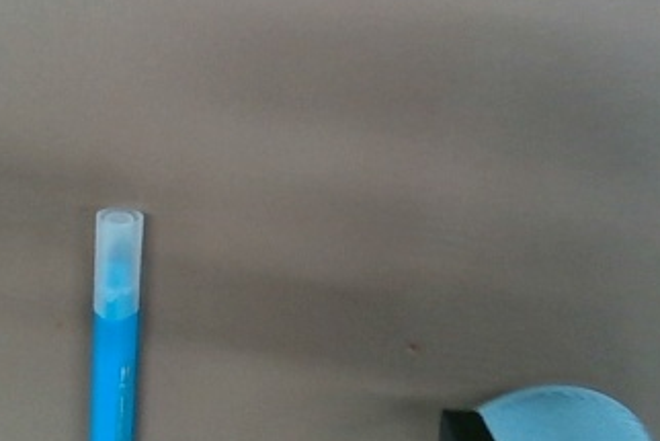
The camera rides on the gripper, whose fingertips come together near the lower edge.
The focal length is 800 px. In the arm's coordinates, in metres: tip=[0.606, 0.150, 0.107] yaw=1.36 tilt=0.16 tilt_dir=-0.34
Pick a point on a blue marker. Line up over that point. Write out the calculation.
Blue marker: at (119, 228)
Spot straight below the gripper: (238, 228)
Offset right in the image: about -0.038 m
Offset up in the image: about 0.003 m
Image right, in the arm's axes = (cos(yaw), sin(yaw)) = (cos(1.36), sin(1.36)) = (0.209, 0.978)
Image up, in the arm's axes = (-sin(yaw), cos(yaw)) = (-0.978, 0.209)
Move = offset right * image right + offset up * image up = -0.038 * (0.209, 0.978) + 0.003 * (-0.978, 0.209) = (-0.011, -0.037) m
Goal = tip + move = (0.606, 0.150) + (-0.011, -0.037) = (0.595, 0.113) m
Distance to move = sqrt((-0.011)^2 + (-0.037)^2) = 0.039 m
Lined up to begin with (within 0.02 m)? 0.039 >= 0.02, so no
